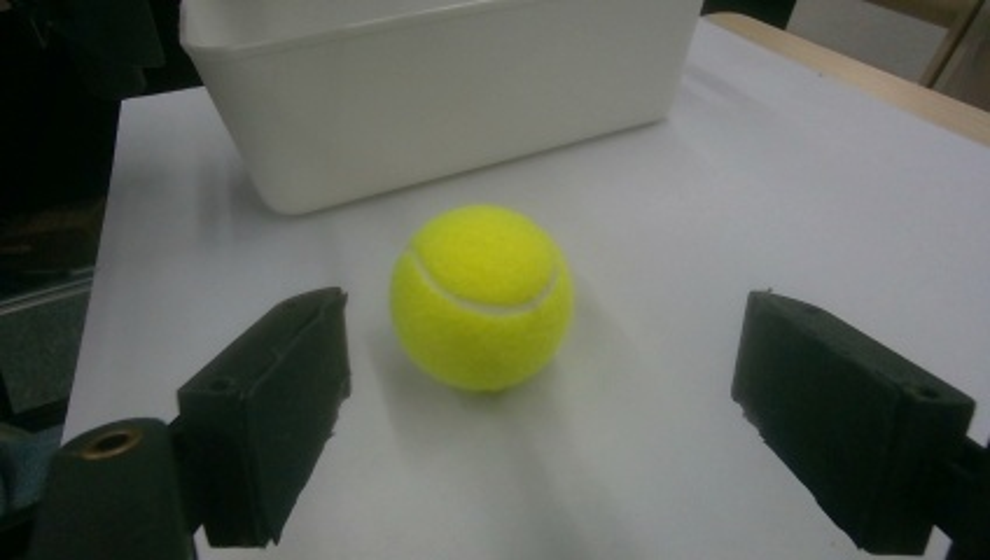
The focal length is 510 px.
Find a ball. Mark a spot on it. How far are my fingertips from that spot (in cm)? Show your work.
Where the fingertips would meet: at (534, 318), depth ≈ 11.2 cm
Ball: at (482, 299), depth ≈ 15.7 cm
Forward = object depth − fingertip depth = 15.7 − 11.2 = 4.5 cm
Right of the fingertips ≈ -1.2 cm
Down from the fingertips ≈ -0.3 cm
Total distance = √(forward² + right² + down²) = √(4.5² + (-1.2)² + (-0.3)²) = 4.7 cm
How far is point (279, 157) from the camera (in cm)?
24.7
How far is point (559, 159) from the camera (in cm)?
31.2
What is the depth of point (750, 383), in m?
0.09
